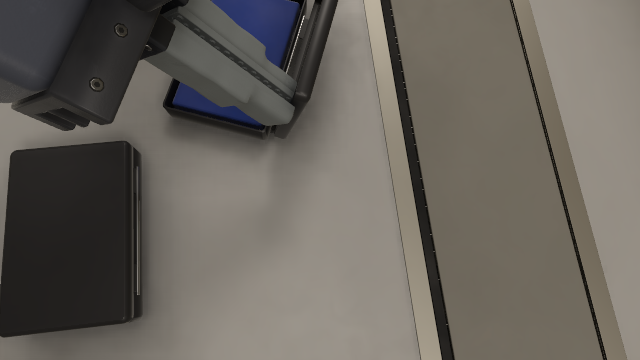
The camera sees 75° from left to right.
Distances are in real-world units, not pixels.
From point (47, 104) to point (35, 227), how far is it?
0.144 metres

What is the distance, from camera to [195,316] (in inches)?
10.20

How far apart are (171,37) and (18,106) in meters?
0.060

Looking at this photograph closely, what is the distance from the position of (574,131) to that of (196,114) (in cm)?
26.6

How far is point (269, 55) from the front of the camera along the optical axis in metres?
0.290

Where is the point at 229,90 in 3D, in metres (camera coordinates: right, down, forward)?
(-0.041, -0.040, 0.188)

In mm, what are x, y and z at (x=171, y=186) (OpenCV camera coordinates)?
(-99, 4, 279)

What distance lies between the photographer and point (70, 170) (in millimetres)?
254

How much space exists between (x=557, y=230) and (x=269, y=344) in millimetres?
204

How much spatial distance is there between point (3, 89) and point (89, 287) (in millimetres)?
143

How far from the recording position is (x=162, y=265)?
0.266 m

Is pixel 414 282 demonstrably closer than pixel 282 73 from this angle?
No

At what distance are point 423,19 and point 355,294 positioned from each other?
0.689ft

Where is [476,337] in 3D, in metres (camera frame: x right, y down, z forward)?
(0.098, 0.099, 0.262)

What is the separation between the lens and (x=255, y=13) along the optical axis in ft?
0.978

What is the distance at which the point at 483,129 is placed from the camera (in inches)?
11.71

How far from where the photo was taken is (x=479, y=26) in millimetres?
319

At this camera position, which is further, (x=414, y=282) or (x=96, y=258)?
(x=414, y=282)

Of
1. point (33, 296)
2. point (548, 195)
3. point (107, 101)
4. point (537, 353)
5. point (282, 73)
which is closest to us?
point (107, 101)

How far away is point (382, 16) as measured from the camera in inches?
12.49

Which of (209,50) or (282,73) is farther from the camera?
(282,73)

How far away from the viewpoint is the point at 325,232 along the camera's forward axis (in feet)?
0.904

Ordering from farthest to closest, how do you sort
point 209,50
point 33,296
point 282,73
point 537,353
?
point 537,353 > point 33,296 > point 282,73 > point 209,50
